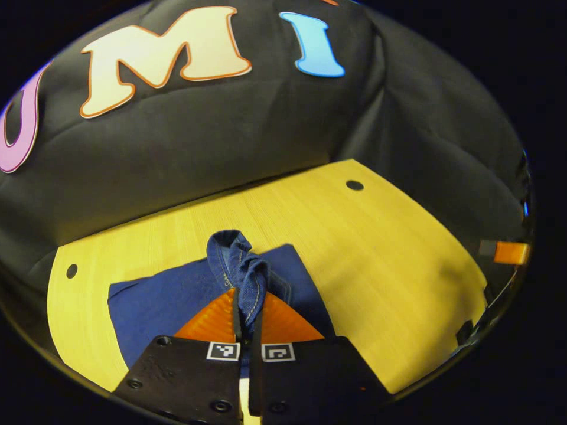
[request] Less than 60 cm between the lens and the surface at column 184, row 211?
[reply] yep
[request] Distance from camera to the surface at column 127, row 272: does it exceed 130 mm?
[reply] yep
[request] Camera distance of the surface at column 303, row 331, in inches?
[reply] That's 3.4 in.
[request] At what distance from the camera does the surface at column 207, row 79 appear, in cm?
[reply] The camera is 25.2 cm from the surface at column 207, row 79.
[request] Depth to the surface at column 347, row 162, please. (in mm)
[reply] Roughly 615 mm from the viewpoint.
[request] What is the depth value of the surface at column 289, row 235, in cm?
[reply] Depth: 36.8 cm.
